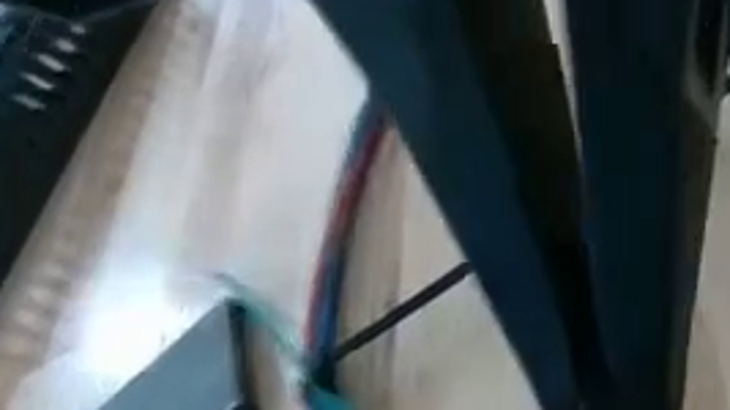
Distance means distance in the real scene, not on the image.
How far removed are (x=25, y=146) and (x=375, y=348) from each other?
1.114ft

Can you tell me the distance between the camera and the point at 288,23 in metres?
0.44

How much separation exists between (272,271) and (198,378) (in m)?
0.05

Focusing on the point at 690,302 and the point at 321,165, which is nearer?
the point at 690,302

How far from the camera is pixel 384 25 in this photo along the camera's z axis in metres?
0.10

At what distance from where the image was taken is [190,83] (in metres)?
0.48

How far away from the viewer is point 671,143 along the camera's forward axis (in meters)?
0.09

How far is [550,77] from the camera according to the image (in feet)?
0.36

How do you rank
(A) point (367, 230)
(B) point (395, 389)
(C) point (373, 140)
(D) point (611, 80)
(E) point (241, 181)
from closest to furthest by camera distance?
(D) point (611, 80)
(B) point (395, 389)
(A) point (367, 230)
(C) point (373, 140)
(E) point (241, 181)

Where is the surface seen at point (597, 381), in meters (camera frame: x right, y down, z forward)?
(0.027, 0.020, 0.098)

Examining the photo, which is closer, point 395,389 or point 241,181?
point 395,389

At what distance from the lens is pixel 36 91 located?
54.9 cm

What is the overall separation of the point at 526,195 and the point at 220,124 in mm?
337

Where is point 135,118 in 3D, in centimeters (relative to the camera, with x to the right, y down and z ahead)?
(-11.5, -4.2, 50.5)

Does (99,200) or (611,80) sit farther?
(99,200)

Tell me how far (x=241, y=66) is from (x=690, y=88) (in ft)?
1.21

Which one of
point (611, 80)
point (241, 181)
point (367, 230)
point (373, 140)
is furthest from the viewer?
point (241, 181)

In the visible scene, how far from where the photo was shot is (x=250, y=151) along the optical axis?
38.9 centimetres

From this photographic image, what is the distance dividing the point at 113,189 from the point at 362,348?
245 millimetres

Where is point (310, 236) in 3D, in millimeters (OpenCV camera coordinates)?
(-17, 11, 316)

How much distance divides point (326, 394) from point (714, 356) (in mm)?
120

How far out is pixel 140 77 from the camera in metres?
0.54

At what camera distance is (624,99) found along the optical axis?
92 millimetres
